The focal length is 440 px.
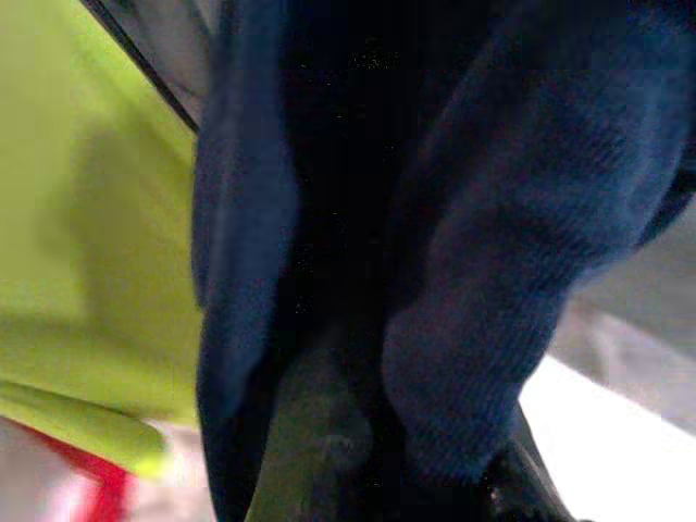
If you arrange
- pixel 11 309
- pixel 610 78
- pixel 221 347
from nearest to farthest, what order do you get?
pixel 610 78 → pixel 221 347 → pixel 11 309

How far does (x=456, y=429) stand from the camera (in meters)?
0.055

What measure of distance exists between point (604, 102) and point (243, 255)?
55mm

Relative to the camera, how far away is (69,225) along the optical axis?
0.281m

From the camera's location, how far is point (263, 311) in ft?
0.243

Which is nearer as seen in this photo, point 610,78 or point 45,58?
point 610,78

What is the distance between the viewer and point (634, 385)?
2.322 feet

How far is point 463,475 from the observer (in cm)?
5.6

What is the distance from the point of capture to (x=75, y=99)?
1.066 feet

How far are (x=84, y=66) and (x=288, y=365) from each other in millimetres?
376

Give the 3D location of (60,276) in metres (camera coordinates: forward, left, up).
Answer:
(0.259, 0.172, -0.009)

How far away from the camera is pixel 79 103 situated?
0.329 meters

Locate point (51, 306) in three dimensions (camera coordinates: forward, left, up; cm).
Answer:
(24.5, 16.8, -2.5)

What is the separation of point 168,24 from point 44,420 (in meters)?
0.817

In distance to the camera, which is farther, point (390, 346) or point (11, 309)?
point (11, 309)

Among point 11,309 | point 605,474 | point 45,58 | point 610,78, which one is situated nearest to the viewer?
point 610,78

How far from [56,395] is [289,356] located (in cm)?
24.8

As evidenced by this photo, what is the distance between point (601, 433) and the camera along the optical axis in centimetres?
68.1

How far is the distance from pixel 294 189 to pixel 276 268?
0.014 meters

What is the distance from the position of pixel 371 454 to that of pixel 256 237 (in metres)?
0.038

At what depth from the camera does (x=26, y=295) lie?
230mm

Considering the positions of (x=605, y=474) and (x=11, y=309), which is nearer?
(x=11, y=309)

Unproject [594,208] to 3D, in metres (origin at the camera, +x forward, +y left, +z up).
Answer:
(0.054, -0.030, 0.006)
